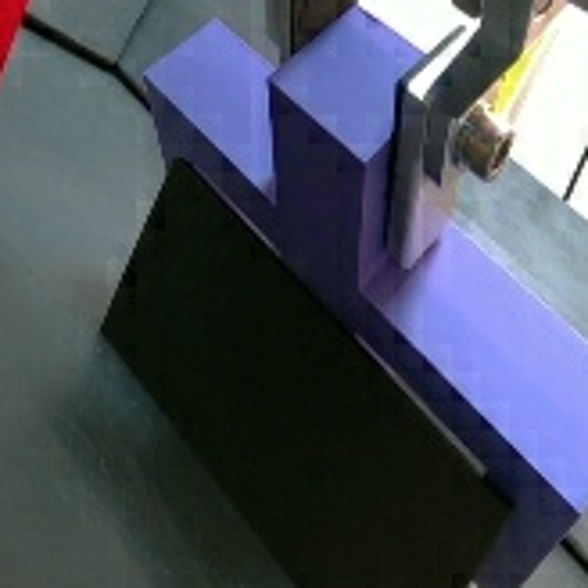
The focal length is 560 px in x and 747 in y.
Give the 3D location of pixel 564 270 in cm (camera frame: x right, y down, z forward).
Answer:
(20.7, -1.3, 41.7)

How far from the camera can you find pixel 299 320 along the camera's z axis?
5.95 inches

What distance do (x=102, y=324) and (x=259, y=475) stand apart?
0.066 m

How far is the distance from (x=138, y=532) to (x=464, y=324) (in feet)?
0.279

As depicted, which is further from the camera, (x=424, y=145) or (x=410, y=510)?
(x=410, y=510)

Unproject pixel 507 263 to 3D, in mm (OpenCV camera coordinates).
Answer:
(163, -17, 419)

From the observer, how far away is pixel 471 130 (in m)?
0.109

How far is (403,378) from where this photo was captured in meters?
0.142

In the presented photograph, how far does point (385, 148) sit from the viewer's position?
12.0 centimetres

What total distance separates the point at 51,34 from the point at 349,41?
37.4 centimetres

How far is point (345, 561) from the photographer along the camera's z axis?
5.65 inches

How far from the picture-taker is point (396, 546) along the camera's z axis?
0.452 feet

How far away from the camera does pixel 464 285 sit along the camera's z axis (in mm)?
141

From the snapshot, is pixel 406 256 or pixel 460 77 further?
pixel 406 256

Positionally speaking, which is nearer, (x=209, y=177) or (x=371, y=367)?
(x=371, y=367)

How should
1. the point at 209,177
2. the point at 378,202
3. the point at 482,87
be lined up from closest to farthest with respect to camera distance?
the point at 482,87, the point at 378,202, the point at 209,177

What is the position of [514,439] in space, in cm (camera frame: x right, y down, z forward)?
(4.9, 2.4, 12.3)

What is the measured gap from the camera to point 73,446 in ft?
0.447

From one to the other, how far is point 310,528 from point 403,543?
2.5 centimetres

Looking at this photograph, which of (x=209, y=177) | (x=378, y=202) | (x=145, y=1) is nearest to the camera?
(x=378, y=202)

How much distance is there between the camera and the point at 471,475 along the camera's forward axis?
0.428 ft

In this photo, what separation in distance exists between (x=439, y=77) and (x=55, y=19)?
1.334ft

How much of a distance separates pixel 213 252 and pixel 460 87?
3.25 inches
